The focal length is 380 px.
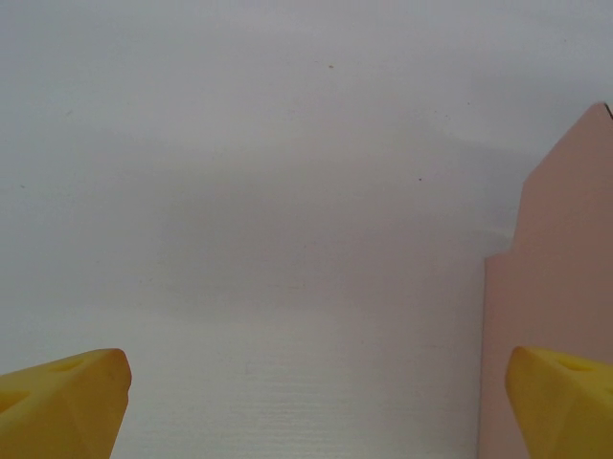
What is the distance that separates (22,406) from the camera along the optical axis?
6.7 centimetres

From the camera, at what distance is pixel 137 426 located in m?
0.189

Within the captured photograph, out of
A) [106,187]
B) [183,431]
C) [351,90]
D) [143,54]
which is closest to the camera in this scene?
[183,431]

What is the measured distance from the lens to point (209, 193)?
0.776 ft

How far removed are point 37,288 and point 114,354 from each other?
0.465ft

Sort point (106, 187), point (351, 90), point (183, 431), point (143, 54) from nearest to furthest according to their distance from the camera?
1. point (183, 431)
2. point (106, 187)
3. point (143, 54)
4. point (351, 90)

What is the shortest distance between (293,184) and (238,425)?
147 millimetres

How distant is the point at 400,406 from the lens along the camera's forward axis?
22.0cm

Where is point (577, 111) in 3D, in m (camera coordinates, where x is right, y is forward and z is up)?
(0.249, 0.338, 0.108)

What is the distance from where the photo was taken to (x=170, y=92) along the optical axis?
0.831ft

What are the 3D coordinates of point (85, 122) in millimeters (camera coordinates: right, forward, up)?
(-137, 234, 67)

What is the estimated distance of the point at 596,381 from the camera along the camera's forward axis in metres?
0.074

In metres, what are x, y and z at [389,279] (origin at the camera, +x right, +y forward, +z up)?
(0.056, 0.244, -0.033)

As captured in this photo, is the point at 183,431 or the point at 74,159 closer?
the point at 183,431

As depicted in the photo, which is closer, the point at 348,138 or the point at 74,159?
the point at 74,159

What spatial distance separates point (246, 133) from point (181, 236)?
0.084m

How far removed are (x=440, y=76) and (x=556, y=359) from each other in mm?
286

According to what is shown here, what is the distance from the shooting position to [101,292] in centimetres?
20.5

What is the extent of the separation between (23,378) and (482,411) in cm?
23.7

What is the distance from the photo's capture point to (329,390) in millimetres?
214

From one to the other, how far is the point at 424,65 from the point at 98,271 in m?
0.290

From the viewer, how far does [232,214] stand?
9.27 inches

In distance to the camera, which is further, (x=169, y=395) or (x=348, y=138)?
(x=348, y=138)
